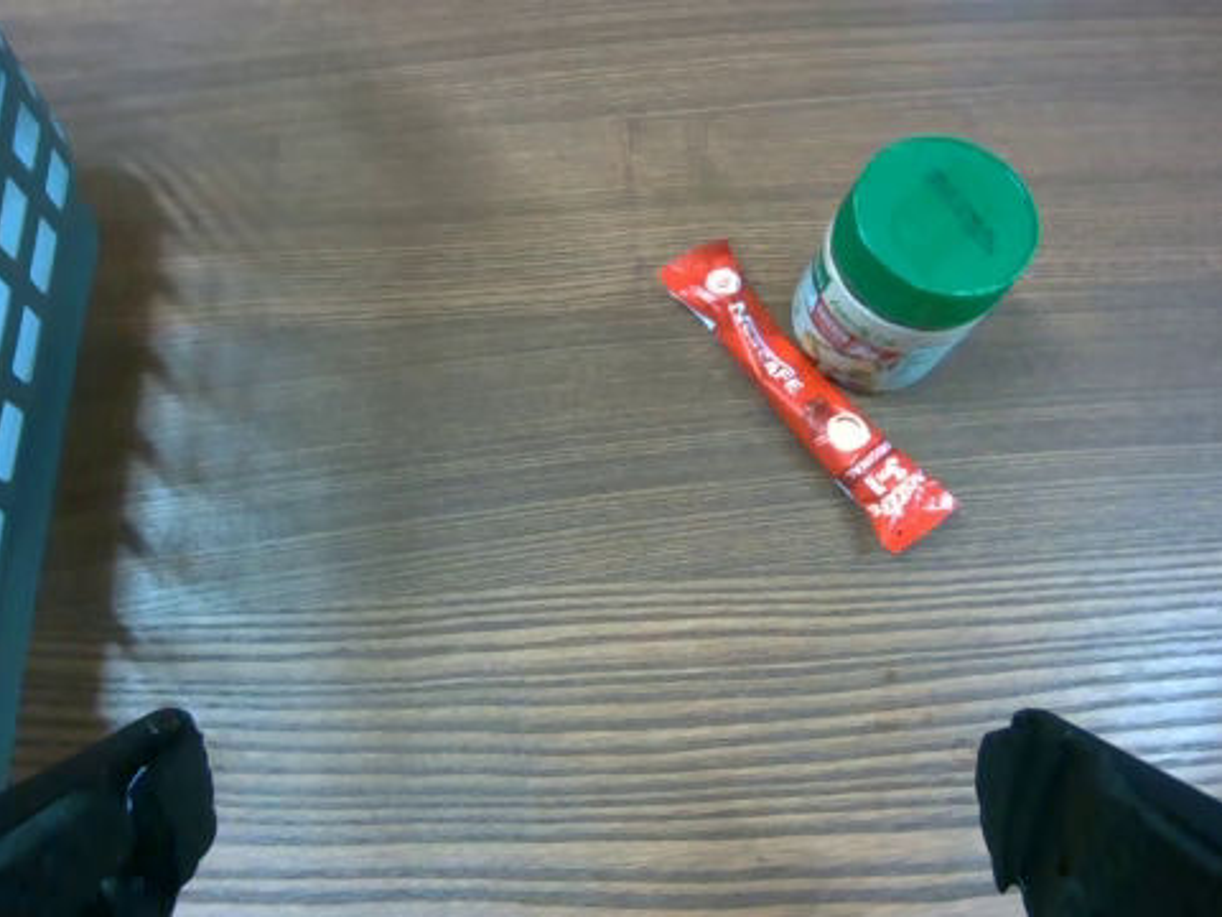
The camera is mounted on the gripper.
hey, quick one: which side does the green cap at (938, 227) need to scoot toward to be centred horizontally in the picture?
left
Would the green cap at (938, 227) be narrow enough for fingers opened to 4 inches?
yes
